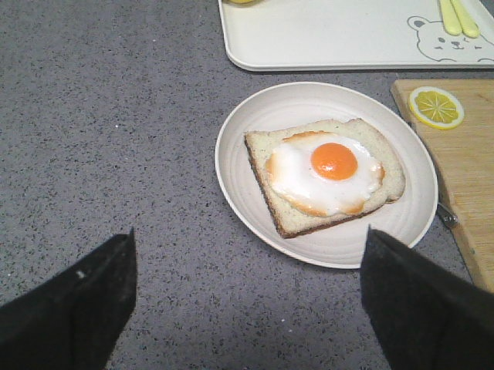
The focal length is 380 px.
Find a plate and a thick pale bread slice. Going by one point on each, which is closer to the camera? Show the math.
Plate: pixel (283, 105), depth ≈ 39.4 cm
Thick pale bread slice: pixel (292, 223), depth ≈ 30.9 cm
Comparison: 30.9 < 39.4
Answer: thick pale bread slice
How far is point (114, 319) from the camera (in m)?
0.092
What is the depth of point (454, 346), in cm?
7.1
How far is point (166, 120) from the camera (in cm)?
37.9
